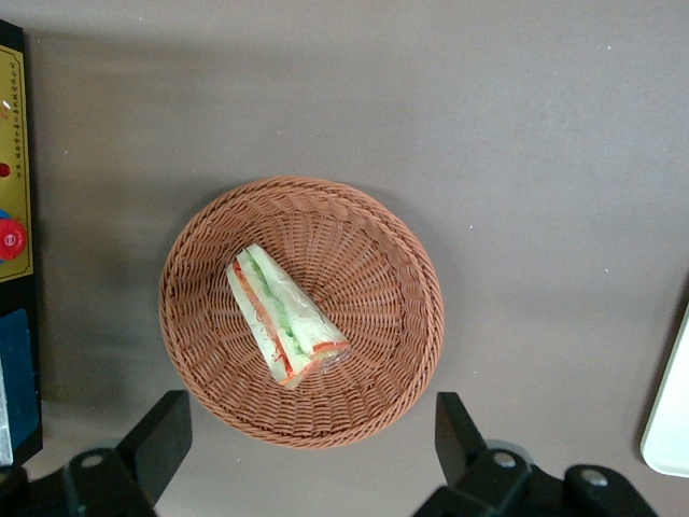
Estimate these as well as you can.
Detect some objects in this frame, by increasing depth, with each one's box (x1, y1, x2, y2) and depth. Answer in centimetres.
- wrapped sandwich: [226, 244, 350, 389], 37.0 cm
- brown wicker basket: [159, 177, 444, 448], 44.2 cm

